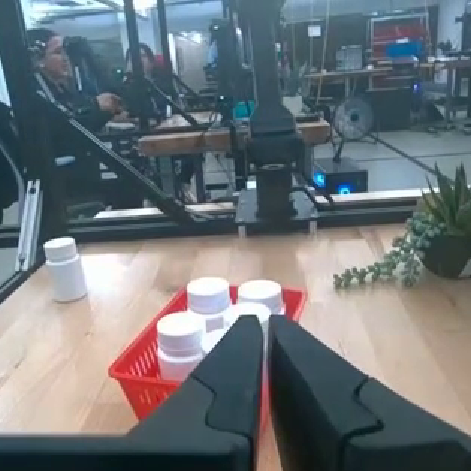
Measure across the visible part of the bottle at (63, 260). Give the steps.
Physical span: about 7.5 cm
Edges: (58, 238), (72, 299)
Span in the image = sqrt((72 - 58)^2 + (299 - 238)^2) = 63 px
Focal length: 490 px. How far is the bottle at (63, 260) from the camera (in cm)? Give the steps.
Depth = focal length * physical span / span in the image = 490 * 7.5 / 63 = 58.3 cm
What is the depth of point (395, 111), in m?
3.982
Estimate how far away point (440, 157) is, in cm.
345.5
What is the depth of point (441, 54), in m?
3.886
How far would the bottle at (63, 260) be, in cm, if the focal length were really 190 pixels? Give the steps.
Depth = focal length * physical span / span in the image = 190 * 7.5 / 63 = 22.6 cm
